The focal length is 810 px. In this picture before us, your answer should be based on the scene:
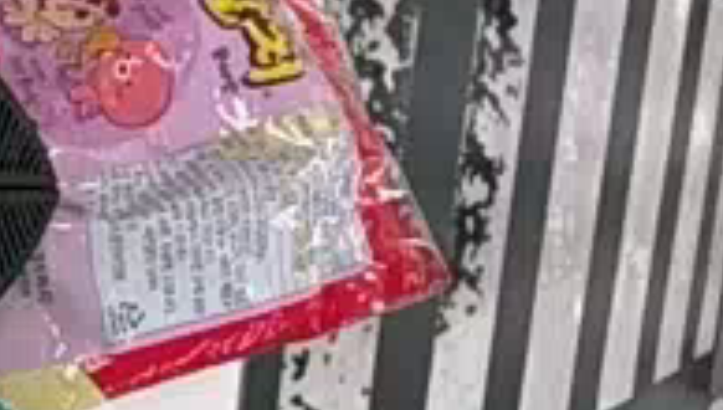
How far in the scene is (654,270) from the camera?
4367mm

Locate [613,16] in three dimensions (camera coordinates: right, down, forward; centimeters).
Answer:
(101.1, -76.7, 334.9)

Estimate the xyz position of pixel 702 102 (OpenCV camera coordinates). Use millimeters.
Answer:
(1909, -582, 4705)

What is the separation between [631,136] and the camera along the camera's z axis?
3.750 m

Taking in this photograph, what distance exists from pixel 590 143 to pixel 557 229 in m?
0.415

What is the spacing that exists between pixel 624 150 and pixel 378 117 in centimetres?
198.9

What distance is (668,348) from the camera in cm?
490.6

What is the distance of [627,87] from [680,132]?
956 mm

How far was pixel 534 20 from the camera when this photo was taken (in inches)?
108.43

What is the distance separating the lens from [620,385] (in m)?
4.222

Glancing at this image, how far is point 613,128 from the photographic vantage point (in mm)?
3549

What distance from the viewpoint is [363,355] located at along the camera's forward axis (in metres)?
2.200

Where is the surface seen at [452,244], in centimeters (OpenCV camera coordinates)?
(27.3, 11.9, 251.7)

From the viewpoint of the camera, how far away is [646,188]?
4072 millimetres

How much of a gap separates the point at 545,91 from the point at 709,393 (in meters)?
4.105

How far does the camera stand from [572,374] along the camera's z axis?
3577 mm

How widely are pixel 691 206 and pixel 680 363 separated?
3.388 ft

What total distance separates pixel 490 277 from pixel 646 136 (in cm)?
160.5
